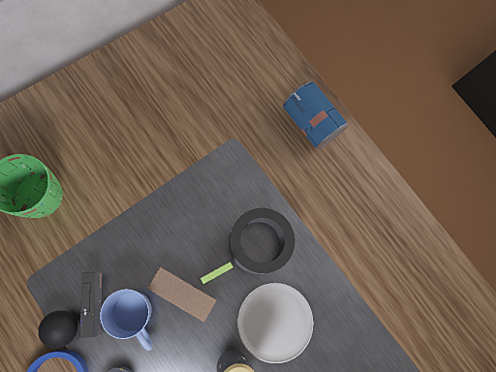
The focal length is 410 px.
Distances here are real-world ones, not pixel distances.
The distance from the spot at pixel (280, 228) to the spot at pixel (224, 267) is 0.123m.
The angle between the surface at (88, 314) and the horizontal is 1 deg.
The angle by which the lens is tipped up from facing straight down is 15 deg.
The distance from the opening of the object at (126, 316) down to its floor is 0.063m.
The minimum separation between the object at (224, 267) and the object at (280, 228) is 0.013m.
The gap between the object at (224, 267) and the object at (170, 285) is 0.011m.
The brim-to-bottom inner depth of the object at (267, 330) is 0.007m.
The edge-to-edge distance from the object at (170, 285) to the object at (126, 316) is 0.012m.
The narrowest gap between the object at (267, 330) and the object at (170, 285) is 0.044m.
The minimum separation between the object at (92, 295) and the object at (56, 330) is 0.009m.
